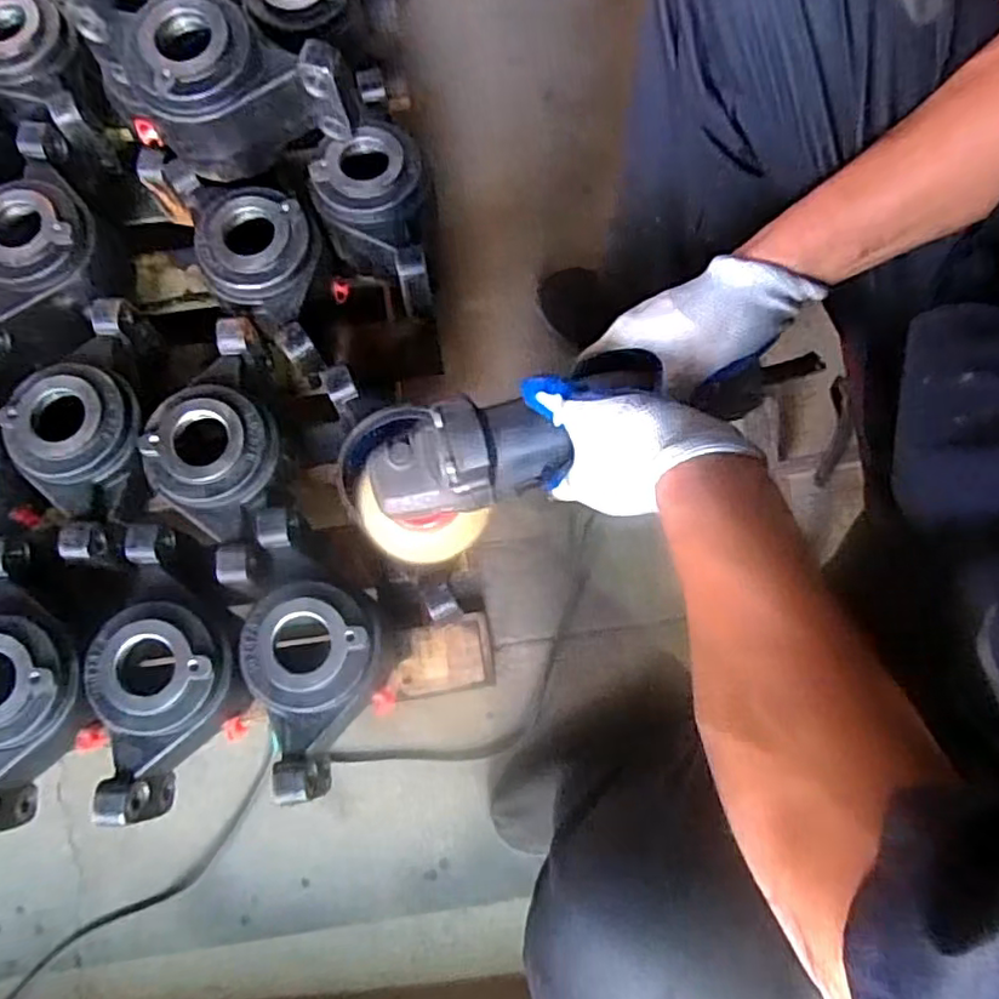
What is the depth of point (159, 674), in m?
0.539
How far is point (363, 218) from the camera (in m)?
0.628
